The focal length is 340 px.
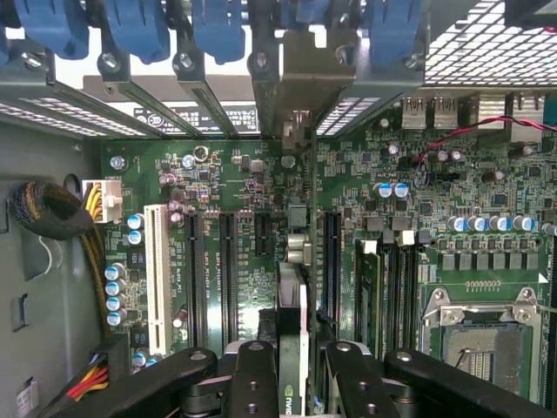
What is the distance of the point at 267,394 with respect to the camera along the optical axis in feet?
0.255

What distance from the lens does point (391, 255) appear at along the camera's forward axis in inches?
8.10

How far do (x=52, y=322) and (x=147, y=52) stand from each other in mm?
149

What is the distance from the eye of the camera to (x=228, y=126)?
0.568 ft

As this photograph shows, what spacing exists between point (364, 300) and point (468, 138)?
4.53 inches

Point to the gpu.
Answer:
(291, 332)

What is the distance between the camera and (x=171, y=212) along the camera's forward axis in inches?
7.92

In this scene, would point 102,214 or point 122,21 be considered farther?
point 102,214

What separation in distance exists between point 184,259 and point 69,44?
5.52 inches

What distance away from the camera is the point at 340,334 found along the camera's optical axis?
0.689 ft

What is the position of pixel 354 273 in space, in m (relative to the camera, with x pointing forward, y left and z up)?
(0.209, -0.047, -0.037)

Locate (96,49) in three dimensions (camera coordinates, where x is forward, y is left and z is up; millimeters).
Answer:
(90, 48, 44)

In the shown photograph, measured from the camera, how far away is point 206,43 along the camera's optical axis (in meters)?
0.085

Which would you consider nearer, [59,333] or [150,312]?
[59,333]

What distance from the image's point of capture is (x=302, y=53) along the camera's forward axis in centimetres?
8.9

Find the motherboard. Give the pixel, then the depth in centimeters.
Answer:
(243, 183), 20.5 centimeters

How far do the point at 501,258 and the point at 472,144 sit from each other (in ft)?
0.234

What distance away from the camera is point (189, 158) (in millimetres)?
203

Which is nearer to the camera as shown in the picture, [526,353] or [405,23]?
[405,23]
